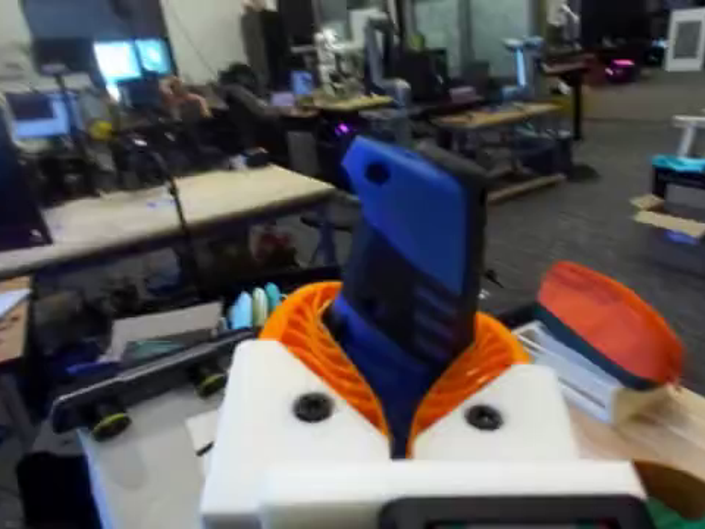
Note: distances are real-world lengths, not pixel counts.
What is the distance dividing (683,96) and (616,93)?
0.688m

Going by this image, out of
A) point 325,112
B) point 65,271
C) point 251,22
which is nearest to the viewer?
point 65,271

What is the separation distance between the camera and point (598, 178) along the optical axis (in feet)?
14.288

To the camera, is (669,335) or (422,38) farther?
(422,38)

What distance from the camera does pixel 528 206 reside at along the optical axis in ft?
12.818

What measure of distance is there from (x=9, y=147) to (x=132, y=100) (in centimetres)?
326.9

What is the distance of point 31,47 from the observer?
420.0 centimetres

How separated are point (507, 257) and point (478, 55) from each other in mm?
2819

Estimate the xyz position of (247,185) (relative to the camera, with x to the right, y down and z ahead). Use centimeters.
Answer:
(-37.6, -28.4, 196.5)

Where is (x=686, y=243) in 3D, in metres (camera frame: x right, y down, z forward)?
(1.773, -0.113, 2.740)

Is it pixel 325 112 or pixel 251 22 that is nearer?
pixel 325 112

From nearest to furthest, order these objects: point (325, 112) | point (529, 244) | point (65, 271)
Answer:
point (65, 271)
point (529, 244)
point (325, 112)

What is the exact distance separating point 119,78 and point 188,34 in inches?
29.78

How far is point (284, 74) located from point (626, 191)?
3.155 metres

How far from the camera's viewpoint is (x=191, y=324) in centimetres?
120.7

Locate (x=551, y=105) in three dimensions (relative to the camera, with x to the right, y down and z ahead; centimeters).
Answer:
(168.6, -135.2, 443.5)

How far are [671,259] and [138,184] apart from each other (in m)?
2.679

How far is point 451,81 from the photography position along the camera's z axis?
478.5 centimetres

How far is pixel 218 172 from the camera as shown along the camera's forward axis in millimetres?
2216

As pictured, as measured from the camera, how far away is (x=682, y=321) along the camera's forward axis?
90.61 inches

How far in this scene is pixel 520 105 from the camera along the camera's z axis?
4598 mm

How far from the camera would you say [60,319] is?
213.9cm

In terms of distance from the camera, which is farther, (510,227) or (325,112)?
(325,112)
